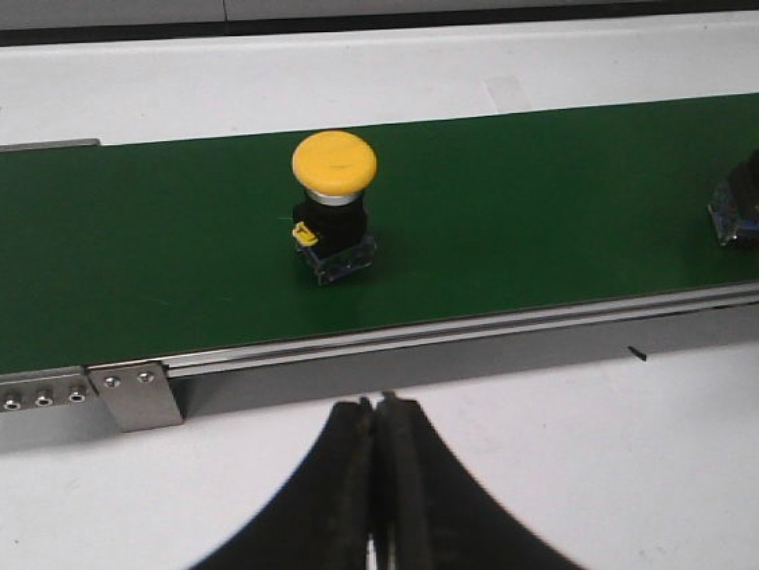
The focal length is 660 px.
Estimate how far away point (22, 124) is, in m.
0.49
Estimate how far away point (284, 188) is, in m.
0.38
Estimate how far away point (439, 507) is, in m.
0.08
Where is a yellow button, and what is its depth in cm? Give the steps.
Pixel: (333, 161)
Edge pixels: (292, 163), (375, 163)
Apparent span = 375 - 292 = 83 px
Physical span: about 3.8 cm
Depth = focal length * physical span / apparent span = 660 * 3.8 / 83 = 30.2 cm
